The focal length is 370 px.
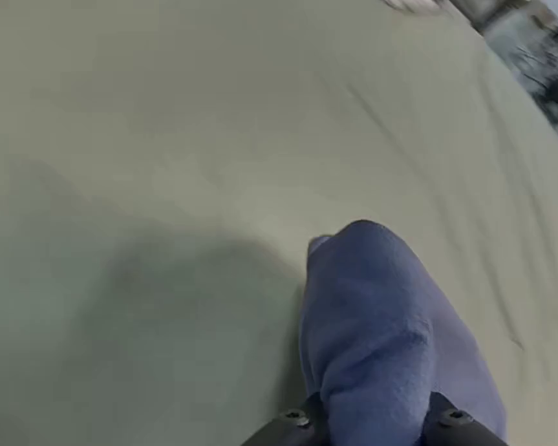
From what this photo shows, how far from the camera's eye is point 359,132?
0.31 m

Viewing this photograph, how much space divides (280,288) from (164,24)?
21.6 centimetres

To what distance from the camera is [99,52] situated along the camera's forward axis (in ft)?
0.71

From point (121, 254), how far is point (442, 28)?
2.359 ft

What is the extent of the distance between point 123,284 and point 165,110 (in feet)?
0.37

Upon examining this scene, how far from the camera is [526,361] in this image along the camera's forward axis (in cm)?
29.1

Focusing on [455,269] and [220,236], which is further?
[455,269]

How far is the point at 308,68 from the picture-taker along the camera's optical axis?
1.049ft

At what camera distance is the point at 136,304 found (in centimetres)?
16.9

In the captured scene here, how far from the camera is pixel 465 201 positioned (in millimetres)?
356

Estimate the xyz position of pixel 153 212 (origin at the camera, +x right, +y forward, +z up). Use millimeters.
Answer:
(-68, 193, 6)

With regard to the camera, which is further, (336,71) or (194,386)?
(336,71)

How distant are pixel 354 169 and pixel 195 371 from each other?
0.641 feet

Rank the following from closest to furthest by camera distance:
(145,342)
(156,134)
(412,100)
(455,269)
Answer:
1. (145,342)
2. (156,134)
3. (455,269)
4. (412,100)

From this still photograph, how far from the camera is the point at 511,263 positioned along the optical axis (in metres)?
0.35

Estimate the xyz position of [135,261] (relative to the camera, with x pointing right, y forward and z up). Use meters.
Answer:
(-0.073, 0.178, -0.018)

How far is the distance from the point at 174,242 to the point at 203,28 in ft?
0.61

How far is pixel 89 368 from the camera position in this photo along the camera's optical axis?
14.5 centimetres

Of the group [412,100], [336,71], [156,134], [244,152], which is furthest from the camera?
[412,100]

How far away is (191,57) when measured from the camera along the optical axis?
0.837ft

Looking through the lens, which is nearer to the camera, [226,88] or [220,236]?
[220,236]

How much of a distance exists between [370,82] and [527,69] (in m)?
4.64

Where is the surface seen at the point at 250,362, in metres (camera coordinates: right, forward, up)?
(-0.017, 0.183, -0.071)
